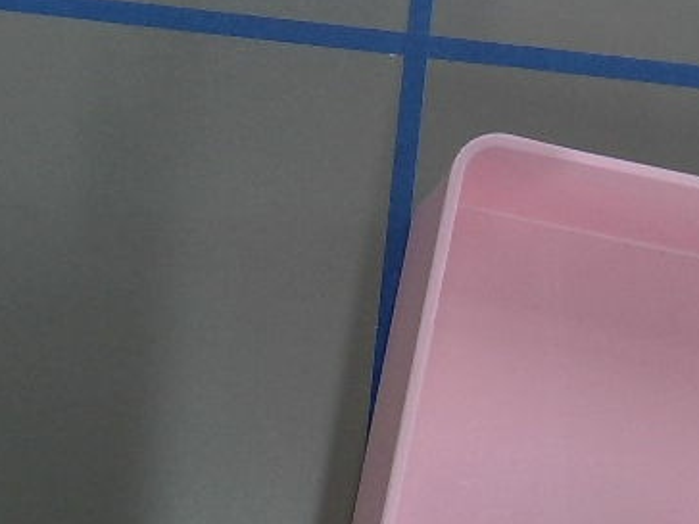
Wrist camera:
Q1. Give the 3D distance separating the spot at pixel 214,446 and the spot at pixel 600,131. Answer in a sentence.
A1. The spot at pixel 214,446 and the spot at pixel 600,131 are 218 mm apart.

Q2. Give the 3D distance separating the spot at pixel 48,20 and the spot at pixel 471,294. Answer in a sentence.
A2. The spot at pixel 48,20 and the spot at pixel 471,294 are 219 mm apart.

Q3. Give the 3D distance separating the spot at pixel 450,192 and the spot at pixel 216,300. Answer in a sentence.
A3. The spot at pixel 450,192 and the spot at pixel 216,300 are 132 mm apart.

